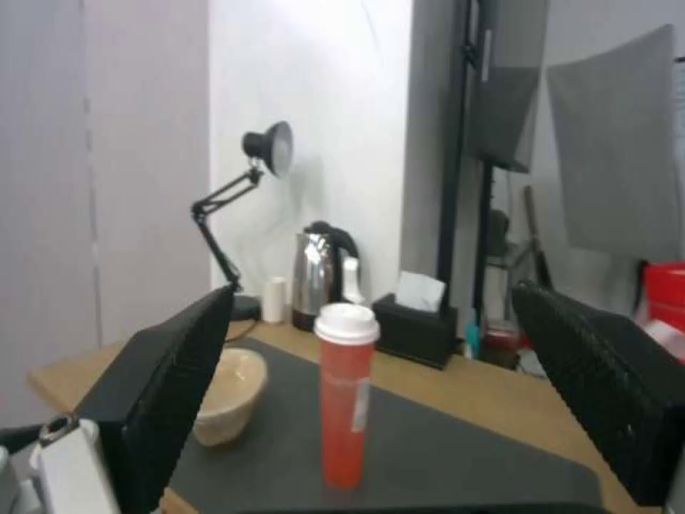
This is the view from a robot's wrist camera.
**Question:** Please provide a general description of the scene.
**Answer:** A wooden table with a dark mat on it stands in a room with pale walls, and the dark jaws of a gripper are visible on both sides. A bowl and a red container with a white lid rest on the mat, while a desk lamp, a kettle and a tissue box are positioned towards the back. Grey panels and various other items can be seen in the background on the right.

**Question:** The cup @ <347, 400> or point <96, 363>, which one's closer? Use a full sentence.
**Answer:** When point <96, 363> and the cup @ <347, 400> are compared by distance to the camera, the closer is the cup @ <347, 400>.

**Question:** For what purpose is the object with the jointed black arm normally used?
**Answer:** Lighting a work area

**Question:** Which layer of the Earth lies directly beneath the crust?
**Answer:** The mantle

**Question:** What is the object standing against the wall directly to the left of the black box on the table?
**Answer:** It is a metallic electric kettle with a black handle.

